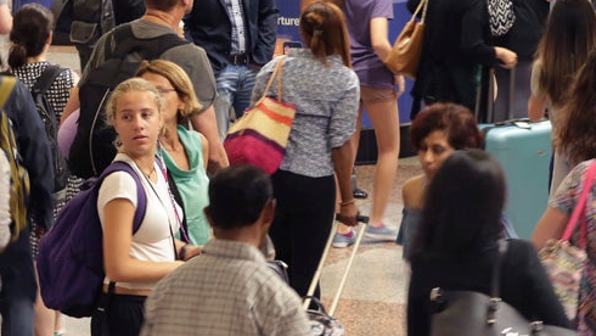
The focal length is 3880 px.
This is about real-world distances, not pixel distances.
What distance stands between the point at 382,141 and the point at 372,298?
1411 mm

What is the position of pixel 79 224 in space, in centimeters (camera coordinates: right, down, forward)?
(-64, 17, 1141)

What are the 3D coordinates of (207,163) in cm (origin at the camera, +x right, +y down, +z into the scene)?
(-33, -2, 1425)

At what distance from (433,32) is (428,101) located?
0.61 m

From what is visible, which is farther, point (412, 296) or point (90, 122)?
point (90, 122)

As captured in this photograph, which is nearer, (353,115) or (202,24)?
(353,115)

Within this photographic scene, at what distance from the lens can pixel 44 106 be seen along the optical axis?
15.6m

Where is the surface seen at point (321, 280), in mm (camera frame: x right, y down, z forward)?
(114, 542, 18690)

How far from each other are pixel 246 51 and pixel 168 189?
7099 millimetres

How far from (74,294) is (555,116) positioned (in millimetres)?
4618

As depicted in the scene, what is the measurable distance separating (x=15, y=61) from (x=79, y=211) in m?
4.28

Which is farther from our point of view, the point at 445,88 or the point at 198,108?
the point at 445,88

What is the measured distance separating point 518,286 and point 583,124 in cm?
365

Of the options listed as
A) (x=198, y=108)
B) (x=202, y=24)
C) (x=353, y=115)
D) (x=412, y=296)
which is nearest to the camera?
(x=412, y=296)

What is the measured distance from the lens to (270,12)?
754 inches

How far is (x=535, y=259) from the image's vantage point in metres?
9.46

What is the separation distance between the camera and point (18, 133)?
13719 millimetres

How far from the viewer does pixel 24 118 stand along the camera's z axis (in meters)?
13.8

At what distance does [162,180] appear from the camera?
11596mm

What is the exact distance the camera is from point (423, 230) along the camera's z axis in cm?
969

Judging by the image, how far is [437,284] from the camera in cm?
958

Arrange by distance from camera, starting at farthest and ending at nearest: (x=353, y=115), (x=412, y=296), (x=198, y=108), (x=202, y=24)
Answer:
(x=202, y=24) → (x=353, y=115) → (x=198, y=108) → (x=412, y=296)

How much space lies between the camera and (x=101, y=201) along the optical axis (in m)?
11.2
